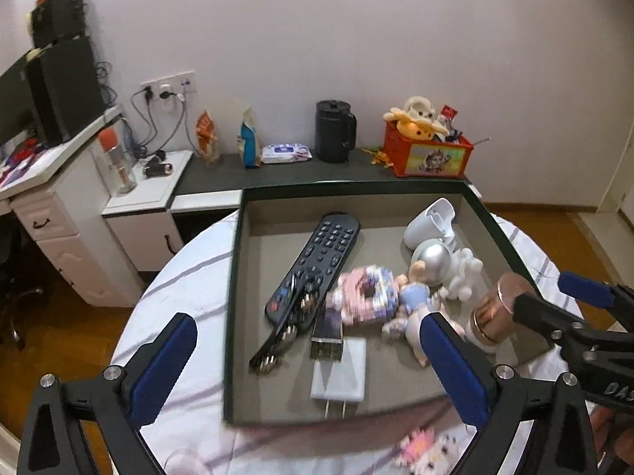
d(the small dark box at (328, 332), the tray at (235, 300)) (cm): 8
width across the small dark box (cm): 2
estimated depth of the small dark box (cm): 19
